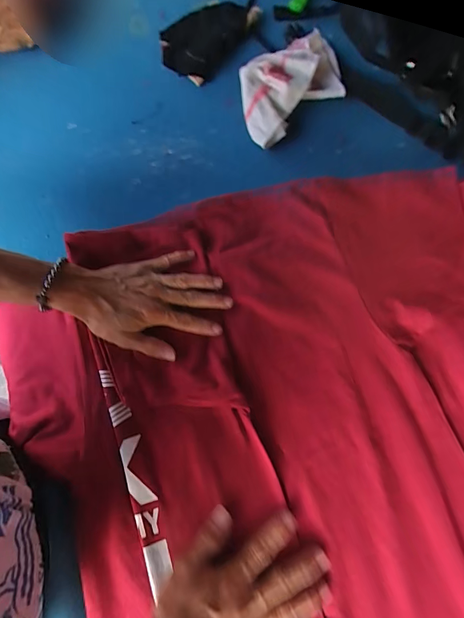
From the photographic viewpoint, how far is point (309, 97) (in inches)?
20.60

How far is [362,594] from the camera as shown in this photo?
13.51 inches

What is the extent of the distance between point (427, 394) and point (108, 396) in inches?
14.20

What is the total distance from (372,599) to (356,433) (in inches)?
6.12

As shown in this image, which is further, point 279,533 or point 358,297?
point 358,297

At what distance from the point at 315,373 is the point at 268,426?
0.08 meters

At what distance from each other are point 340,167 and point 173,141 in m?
0.25

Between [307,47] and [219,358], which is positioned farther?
[307,47]

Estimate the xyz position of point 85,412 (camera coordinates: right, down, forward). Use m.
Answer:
(-0.162, 0.114, 0.383)

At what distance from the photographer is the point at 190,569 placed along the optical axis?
327mm

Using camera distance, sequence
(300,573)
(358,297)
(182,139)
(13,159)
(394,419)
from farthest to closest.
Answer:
1. (13,159)
2. (182,139)
3. (358,297)
4. (394,419)
5. (300,573)

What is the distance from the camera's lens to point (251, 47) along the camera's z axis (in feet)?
1.92

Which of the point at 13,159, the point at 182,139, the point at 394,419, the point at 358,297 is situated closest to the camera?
the point at 394,419

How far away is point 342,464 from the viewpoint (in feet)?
1.22

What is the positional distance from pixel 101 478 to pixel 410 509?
32.5 cm

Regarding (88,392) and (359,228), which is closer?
(88,392)

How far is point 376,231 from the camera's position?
1.414 feet

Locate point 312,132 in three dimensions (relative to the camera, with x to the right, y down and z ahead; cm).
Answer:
(11.8, -25.9, 50.9)

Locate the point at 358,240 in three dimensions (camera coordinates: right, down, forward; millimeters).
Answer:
(156, -85, 429)

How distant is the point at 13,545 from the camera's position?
29.1 centimetres

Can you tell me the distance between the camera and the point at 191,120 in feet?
1.66

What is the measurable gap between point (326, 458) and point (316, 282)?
0.663 feet

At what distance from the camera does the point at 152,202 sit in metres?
0.52
